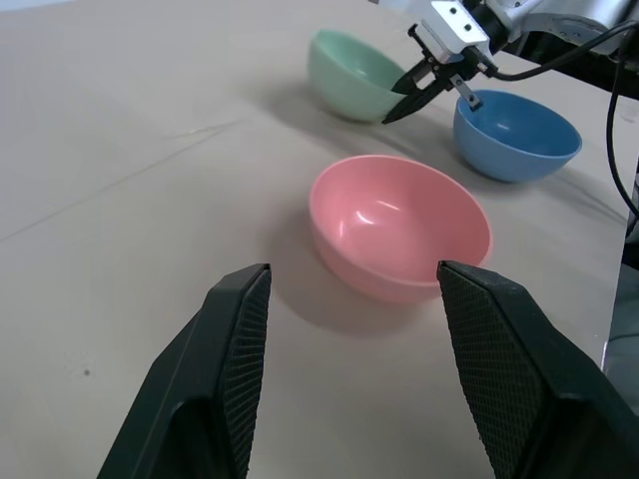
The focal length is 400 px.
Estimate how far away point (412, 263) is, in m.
0.308
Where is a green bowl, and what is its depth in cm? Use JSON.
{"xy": [351, 75], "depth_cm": 38.3}
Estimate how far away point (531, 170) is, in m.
0.373
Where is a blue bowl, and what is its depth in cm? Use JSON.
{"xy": [517, 122], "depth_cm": 44.8}
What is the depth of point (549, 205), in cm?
40.3
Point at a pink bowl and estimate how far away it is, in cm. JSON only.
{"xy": [389, 217], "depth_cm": 34.0}
